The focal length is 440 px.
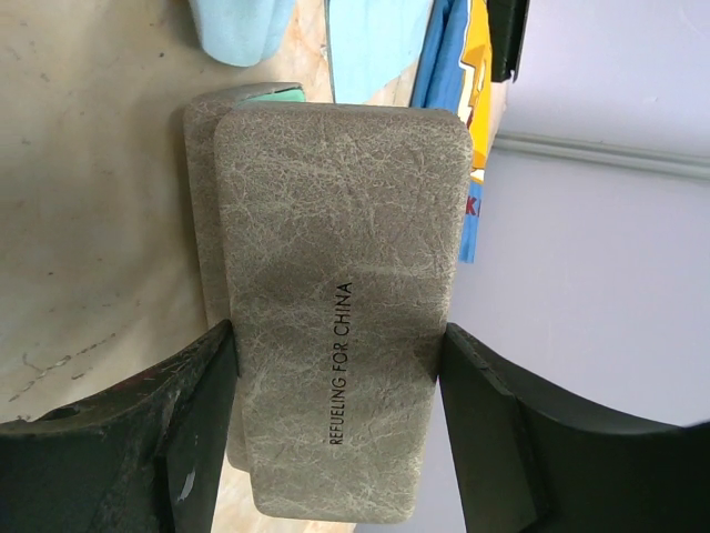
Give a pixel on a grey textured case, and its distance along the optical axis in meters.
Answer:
[338,255], 0.117 meters

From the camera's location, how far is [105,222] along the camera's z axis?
0.420ft

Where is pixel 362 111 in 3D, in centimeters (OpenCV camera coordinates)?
(0.2, -4.0, 10.9)

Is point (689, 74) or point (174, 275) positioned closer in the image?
point (174, 275)

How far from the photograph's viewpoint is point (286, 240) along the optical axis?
0.381ft

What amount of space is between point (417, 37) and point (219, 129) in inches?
9.72

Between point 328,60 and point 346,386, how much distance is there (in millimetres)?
160

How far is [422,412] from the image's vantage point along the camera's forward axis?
0.084 m

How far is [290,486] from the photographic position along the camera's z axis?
0.151 metres

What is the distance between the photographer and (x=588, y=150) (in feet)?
2.401

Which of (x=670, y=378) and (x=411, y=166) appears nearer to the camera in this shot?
(x=411, y=166)

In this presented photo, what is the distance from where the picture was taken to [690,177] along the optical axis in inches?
26.85

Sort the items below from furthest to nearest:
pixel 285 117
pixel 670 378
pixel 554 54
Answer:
pixel 554 54 → pixel 670 378 → pixel 285 117

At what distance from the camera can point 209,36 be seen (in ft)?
0.427

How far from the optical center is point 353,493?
0.150 m

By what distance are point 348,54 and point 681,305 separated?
2.022 feet

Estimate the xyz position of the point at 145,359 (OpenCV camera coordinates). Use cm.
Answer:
(-7.5, 3.2, 15.4)

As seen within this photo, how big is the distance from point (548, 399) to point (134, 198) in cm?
12.7
